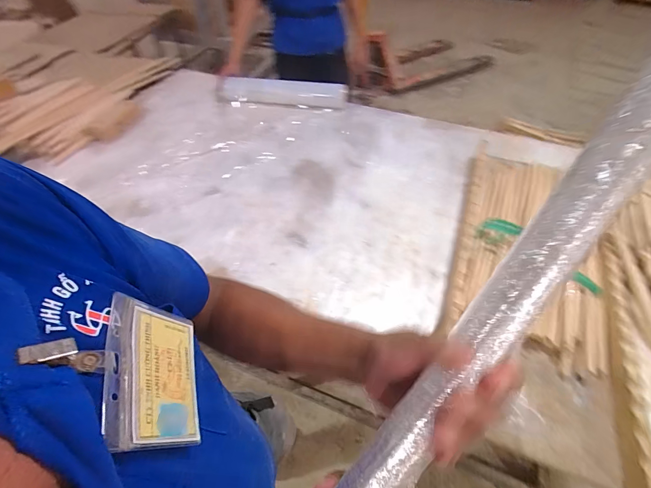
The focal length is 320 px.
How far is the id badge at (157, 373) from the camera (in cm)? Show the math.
Edge pixels: (117, 292), (127, 452)
Real span ≈ 11.3 cm
Apparent span = √((127 - 117)² + (452 - 292)²) = 160 px
Distance from the camera = focal length · real span / apparent span = 320 · 11.3 / 160 = 22.6 cm
